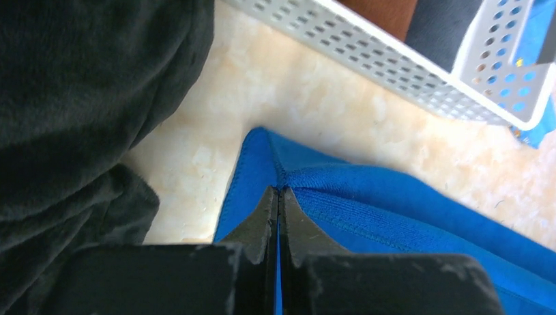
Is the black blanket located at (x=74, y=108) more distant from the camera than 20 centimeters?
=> no
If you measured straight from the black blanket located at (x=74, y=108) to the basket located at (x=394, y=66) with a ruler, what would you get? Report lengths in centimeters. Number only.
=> 21
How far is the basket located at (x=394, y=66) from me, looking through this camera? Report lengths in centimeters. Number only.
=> 23
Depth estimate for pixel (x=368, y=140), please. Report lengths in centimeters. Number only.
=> 29
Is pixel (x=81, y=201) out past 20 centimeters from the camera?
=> no
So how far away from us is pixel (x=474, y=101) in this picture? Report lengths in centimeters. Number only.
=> 24
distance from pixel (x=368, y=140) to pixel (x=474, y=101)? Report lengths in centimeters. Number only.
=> 9
